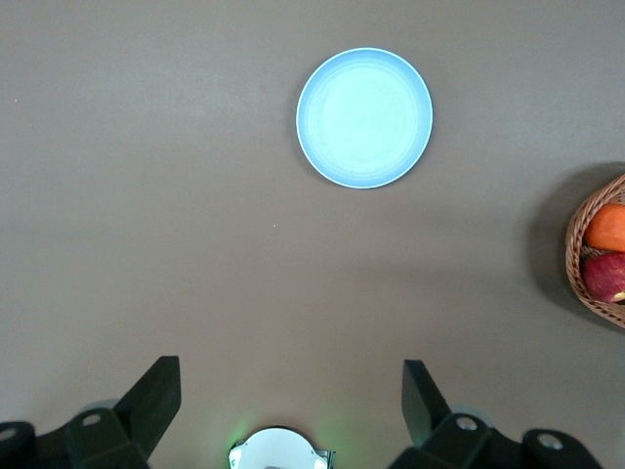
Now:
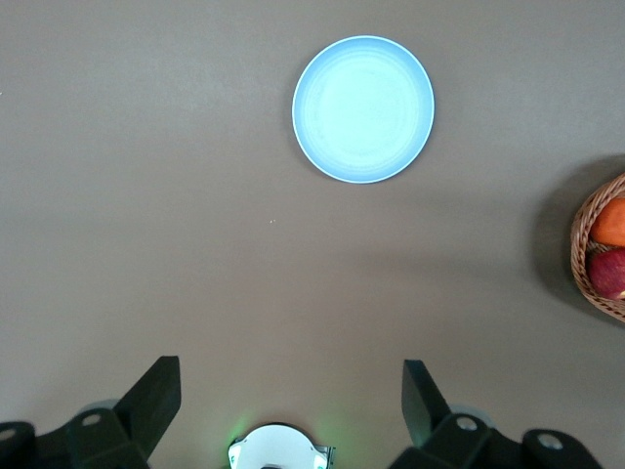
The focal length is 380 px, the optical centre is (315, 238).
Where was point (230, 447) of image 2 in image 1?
[231, 451]
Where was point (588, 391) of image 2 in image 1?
[585, 395]
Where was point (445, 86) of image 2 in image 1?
[443, 96]
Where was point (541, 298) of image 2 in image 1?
[537, 302]
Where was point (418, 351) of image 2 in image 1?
[417, 354]
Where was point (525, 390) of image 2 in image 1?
[523, 394]
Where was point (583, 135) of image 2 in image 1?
[576, 143]
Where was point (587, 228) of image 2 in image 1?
[581, 232]
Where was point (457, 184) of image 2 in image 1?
[455, 190]
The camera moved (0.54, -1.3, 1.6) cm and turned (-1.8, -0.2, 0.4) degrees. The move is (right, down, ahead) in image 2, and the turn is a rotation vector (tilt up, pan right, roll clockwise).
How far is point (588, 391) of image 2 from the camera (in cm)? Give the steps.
Same point in image 1: (585, 395)
Lens distortion: small
Without the rotation = (585, 395) rotated by (1.8, 0.2, -0.4) degrees = (585, 380)
Parallax in y = 380 - 391 = -11 px
Pixels from centre = 380 - 238 = 142 px
Depth = (focal length * move down - pixels from centre * move ahead) / parallax = (380 * (-1.3) - 142 * 1.6) / (-11) = (-494 - 227.2) / (-11) = -721.2 / (-11) = 65.6 cm
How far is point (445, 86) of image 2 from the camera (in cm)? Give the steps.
Same point in image 1: (443, 96)
Lens distortion: small
Without the rotation = (443, 96) rotated by (1.8, 0.2, -0.4) degrees = (445, 81)
Parallax in y = 81 - 86 = -5 px, too small to triangulate
Depth by eye ~ 54.0 cm
